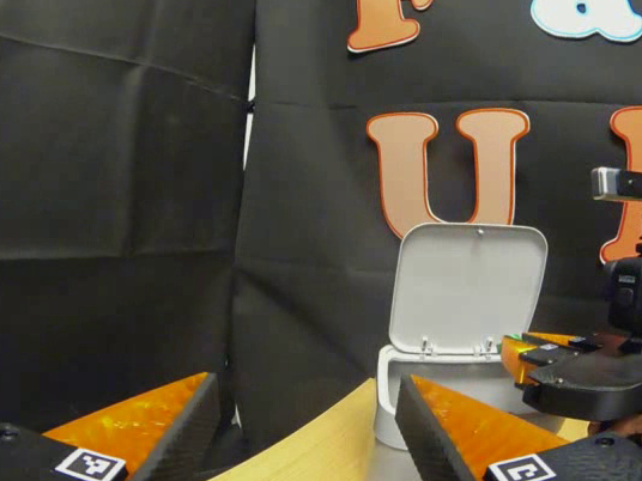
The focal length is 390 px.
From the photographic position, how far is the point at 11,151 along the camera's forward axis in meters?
0.501

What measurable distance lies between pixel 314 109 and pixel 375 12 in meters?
0.323

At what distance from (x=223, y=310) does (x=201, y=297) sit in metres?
0.093

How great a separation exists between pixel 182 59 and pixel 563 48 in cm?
85.1

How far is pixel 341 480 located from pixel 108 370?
576 millimetres

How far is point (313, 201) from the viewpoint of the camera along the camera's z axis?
0.909 meters

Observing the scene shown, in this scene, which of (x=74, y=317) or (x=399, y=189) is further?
(x=399, y=189)

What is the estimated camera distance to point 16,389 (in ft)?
1.762

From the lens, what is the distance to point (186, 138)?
82.4 cm

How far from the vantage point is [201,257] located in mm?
918

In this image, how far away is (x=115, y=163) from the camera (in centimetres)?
68.7

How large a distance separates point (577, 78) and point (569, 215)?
1.007 ft

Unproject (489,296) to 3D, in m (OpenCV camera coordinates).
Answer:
(0.244, 0.098, 0.517)

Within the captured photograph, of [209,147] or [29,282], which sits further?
[209,147]

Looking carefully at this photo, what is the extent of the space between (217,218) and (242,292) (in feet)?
0.777

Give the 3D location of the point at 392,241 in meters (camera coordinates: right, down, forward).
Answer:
(0.161, 0.004, 0.857)

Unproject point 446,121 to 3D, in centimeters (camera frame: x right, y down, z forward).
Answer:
(26.5, -27.5, 73.3)

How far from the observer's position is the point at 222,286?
0.986 m

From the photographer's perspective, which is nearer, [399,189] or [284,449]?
[284,449]

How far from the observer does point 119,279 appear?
2.409ft

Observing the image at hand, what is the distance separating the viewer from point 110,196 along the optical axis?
693 millimetres
